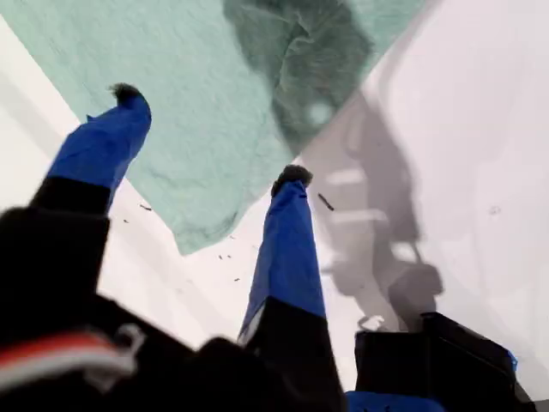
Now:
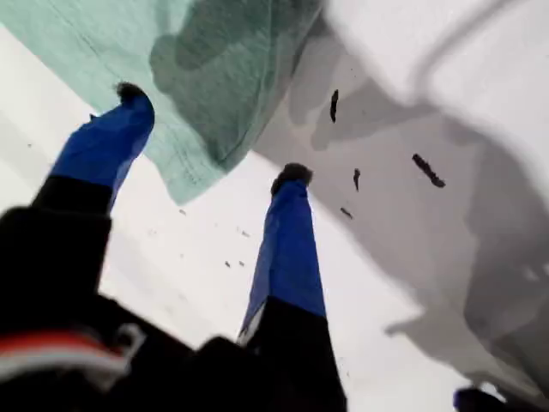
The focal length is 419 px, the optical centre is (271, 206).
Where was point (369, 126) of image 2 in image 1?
[307, 165]
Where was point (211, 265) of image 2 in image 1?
[208, 253]
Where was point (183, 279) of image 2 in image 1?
[186, 265]
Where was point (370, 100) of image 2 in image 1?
[307, 152]
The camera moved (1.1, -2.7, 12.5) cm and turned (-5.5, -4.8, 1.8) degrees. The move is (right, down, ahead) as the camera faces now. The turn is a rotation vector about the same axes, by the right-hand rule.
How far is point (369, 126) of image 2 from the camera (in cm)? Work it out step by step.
In image 1: (307, 165)
Lens distortion: small
Without the rotation = (307, 165) rotated by (5.5, 4.8, -1.8) degrees = (342, 121)
Disparity in x = 342 - 369 = -27 px
Pixels from centre = 342 - 271 = 71 px
Depth = (focal length * move right - pixels from centre * move ahead) / disparity = (419 * 1.1 - 71 * 12.5) / (-27) = (460.9 - 887.5) / (-27) = -426.6 / (-27) = 15.8 cm
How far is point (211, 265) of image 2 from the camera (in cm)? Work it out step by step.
In image 1: (208, 253)
Lens distortion: small
Without the rotation = (208, 253) rotated by (5.5, 4.8, -1.8) degrees = (245, 214)
Disparity in y = 214 - 265 = -51 px
Pixels from centre = 214 - 206 = 8 px
Depth = (focal length * move down - pixels from centre * move ahead) / disparity = (419 * (-2.7) - 8 * 12.5) / (-51) = (-1131.3 - 100) / (-51) = -1231.3 / (-51) = 24.1 cm
